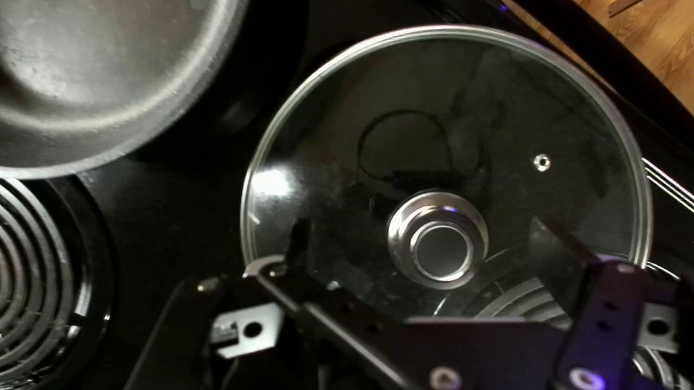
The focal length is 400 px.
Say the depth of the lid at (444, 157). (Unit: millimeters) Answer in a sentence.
The camera sees the lid at (444, 157) at a depth of 274 millimeters.

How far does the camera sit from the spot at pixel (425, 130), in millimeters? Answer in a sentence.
The spot at pixel (425, 130) sits 271 millimeters from the camera.

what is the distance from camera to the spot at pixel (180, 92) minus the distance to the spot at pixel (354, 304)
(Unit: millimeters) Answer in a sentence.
The difference in camera distance, the spot at pixel (180, 92) minus the spot at pixel (354, 304), is 131 millimeters.

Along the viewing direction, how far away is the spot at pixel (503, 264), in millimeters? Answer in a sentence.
The spot at pixel (503, 264) is at a depth of 283 millimeters.

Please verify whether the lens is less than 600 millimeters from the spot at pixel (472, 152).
Yep

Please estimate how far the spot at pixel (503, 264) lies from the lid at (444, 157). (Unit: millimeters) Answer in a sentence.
Measured in 3D, the distance from the spot at pixel (503, 264) to the lid at (444, 157) is 88 millimeters.

